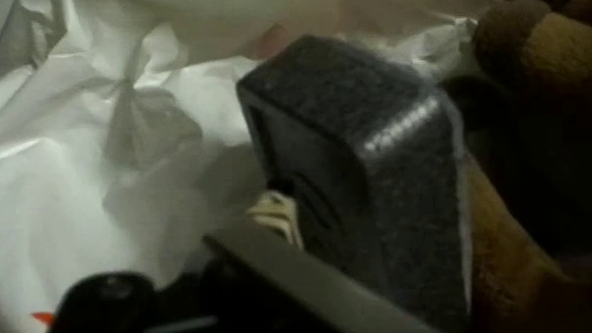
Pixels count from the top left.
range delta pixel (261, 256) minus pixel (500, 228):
-6.3 cm
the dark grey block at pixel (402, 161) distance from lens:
14.0 cm
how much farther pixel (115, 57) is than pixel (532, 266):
5.7 cm
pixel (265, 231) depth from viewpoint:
12.6 cm
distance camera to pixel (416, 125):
14.0 cm
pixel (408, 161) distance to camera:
14.1 cm
